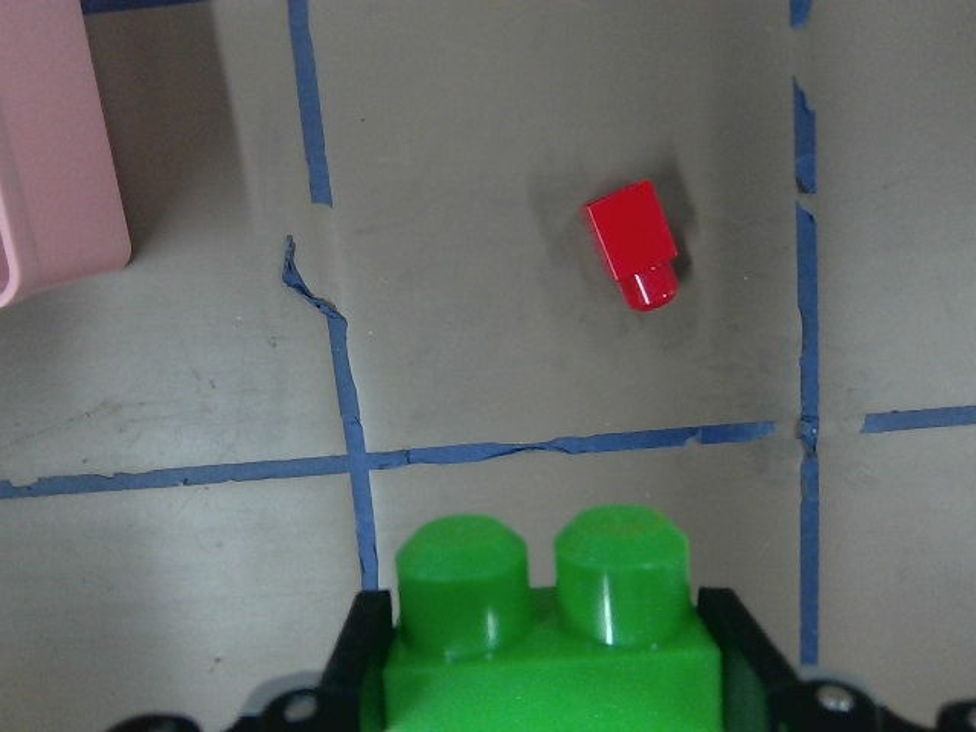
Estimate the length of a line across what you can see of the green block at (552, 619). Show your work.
True span ≈ 5.8 cm
Endpoints: (400, 619), (699, 619)
Span in the image = 699 - 400 = 299 px
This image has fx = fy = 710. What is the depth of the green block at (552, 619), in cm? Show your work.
Depth = focal length * true span / span in the image = 710 * 5.8 / 299 = 13.8 cm
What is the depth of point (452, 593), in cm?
13.1
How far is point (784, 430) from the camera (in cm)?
37.2
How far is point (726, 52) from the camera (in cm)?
33.7
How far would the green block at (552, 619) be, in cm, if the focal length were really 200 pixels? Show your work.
Depth = focal length * true span / span in the image = 200 * 5.8 / 299 = 3.9 cm
